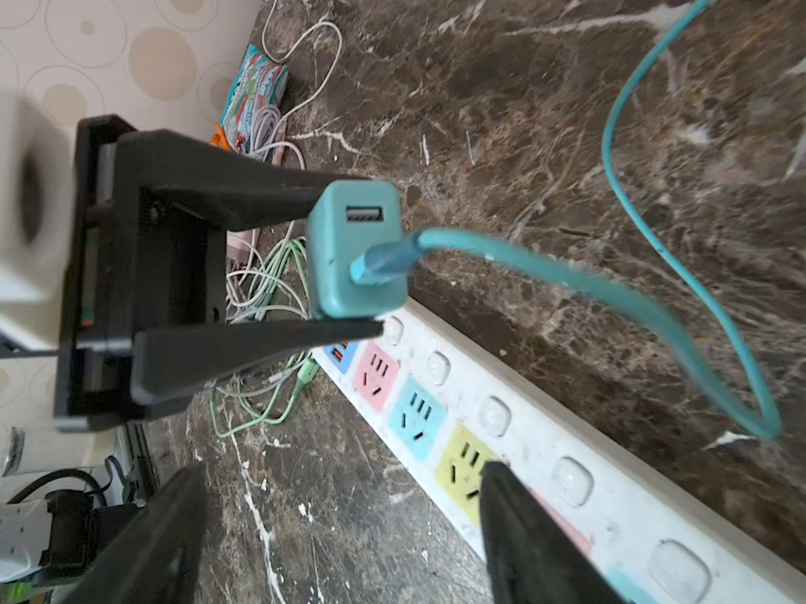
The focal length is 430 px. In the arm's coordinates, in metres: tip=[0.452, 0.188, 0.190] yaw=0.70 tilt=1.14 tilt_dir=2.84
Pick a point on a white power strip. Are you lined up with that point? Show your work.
White power strip: pixel (685, 567)
Spot straight below the gripper: (593, 462)
Gap right in the picture: about 0.025 m
Gap up in the picture: about -0.031 m
Picture right, in the arm's axes = (cos(yaw), sin(yaw)) = (cos(0.70), sin(0.70)) = (0.765, 0.644)
Picture up, in the arm's axes = (-sin(yaw), cos(yaw)) = (-0.644, 0.765)
Move = gap right * picture right + gap up * picture up = 0.025 * (0.765, 0.644) + (-0.031) * (-0.644, 0.765) = (0.039, -0.008) m
Goal = tip + move = (0.452, 0.188) + (0.039, -0.008) = (0.491, 0.180) m
Length of the move = sqrt(0.039^2 + (-0.008)^2) = 0.040 m
Lined up (within 0.02 m)? 0.040 >= 0.02, so no
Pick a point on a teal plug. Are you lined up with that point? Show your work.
Teal plug: pixel (357, 214)
Spot straight below the gripper: (593, 462)
Gap right in the picture: about -0.006 m
Gap up in the picture: about 0.069 m
Picture right, in the arm's axes = (cos(yaw), sin(yaw)) = (cos(0.70), sin(0.70)) = (0.765, 0.644)
Picture up, in the arm's axes = (-sin(yaw), cos(yaw)) = (-0.644, 0.765)
Move = gap right * picture right + gap up * picture up = -0.006 * (0.765, 0.644) + 0.069 * (-0.644, 0.765) = (-0.049, 0.049) m
Goal = tip + move = (0.452, 0.188) + (-0.049, 0.049) = (0.403, 0.237) m
Length of the move = sqrt((-0.049)^2 + 0.049^2) = 0.069 m
Lined up (within 0.02 m)? 0.069 >= 0.02, so no
